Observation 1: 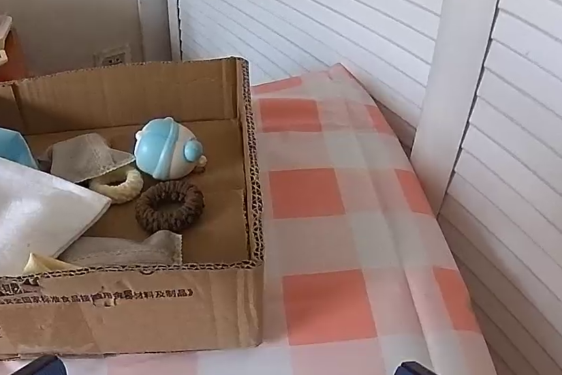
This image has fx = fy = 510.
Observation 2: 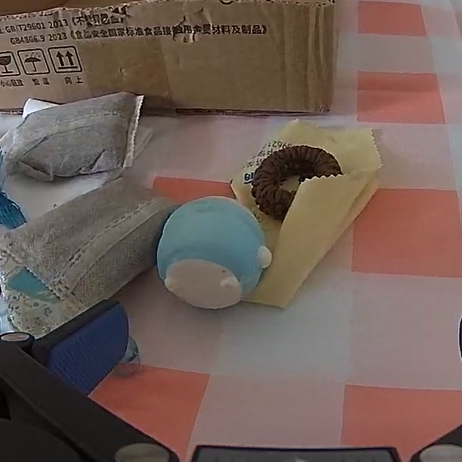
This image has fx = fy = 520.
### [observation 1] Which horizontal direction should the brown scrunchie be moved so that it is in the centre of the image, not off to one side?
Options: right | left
right

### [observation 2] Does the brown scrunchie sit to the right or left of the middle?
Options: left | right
right

